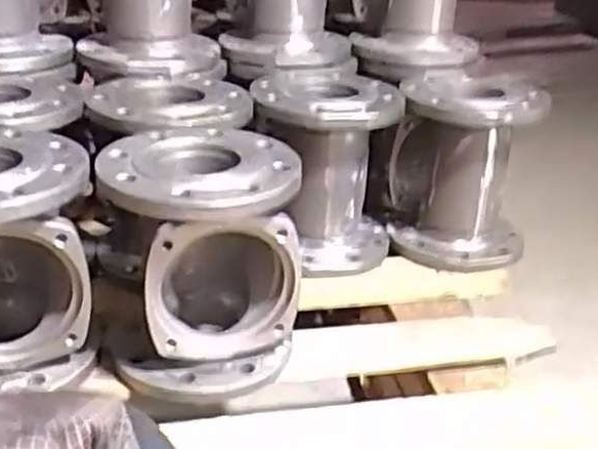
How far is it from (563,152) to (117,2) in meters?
1.247

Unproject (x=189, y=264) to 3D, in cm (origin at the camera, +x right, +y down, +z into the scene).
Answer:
(-13.1, 4.9, 91.4)

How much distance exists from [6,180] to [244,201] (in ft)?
0.703

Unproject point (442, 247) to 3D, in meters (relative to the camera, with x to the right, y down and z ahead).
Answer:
(0.191, 0.031, 1.005)

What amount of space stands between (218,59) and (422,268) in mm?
402

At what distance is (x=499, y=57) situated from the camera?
2.131 m

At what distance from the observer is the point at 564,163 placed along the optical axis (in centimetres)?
188.5

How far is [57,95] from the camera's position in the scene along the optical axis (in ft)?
2.863

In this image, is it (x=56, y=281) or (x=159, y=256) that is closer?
(x=159, y=256)

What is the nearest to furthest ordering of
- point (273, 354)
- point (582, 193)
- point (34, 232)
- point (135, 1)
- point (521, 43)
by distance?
point (34, 232), point (273, 354), point (135, 1), point (582, 193), point (521, 43)

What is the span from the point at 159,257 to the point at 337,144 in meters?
0.347

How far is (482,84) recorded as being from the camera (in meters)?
0.982

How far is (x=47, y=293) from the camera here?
2.759 ft

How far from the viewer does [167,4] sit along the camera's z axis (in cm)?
101.3

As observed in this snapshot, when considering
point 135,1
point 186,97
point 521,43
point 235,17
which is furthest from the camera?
point 521,43

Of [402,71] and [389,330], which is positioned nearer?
[389,330]

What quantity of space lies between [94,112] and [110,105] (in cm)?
2.6

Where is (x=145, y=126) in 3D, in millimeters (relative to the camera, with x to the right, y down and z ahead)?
(-162, -104, 810)

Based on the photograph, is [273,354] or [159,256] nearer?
[159,256]

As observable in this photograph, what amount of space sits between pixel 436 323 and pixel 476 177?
0.217 m

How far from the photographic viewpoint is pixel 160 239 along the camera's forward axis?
69.0 cm

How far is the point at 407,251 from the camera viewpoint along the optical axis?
101.5cm

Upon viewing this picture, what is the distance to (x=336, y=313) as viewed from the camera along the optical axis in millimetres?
955
